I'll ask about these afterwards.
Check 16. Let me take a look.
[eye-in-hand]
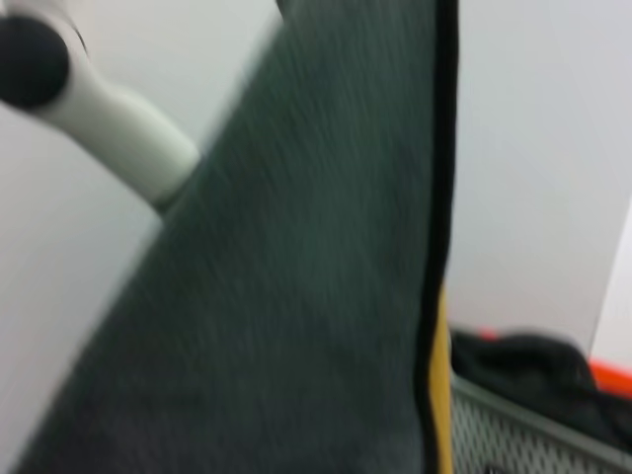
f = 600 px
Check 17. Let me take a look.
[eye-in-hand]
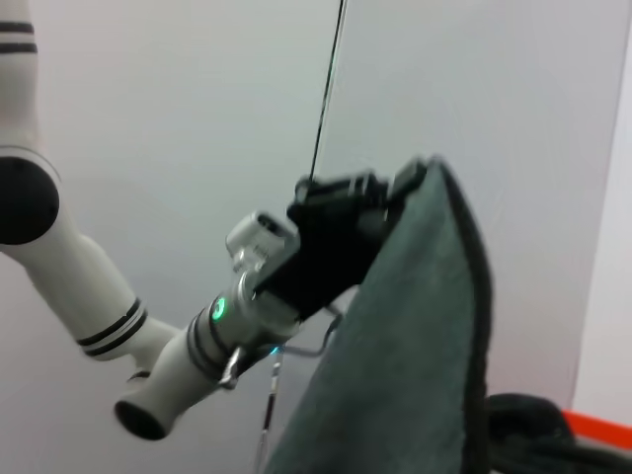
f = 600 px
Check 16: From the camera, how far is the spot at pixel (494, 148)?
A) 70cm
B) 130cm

A

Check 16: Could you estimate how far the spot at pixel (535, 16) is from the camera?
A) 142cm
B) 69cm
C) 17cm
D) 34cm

B

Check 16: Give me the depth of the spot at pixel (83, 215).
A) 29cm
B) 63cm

B

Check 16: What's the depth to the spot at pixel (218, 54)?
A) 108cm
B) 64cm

B

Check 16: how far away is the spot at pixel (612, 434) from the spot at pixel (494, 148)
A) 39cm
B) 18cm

A

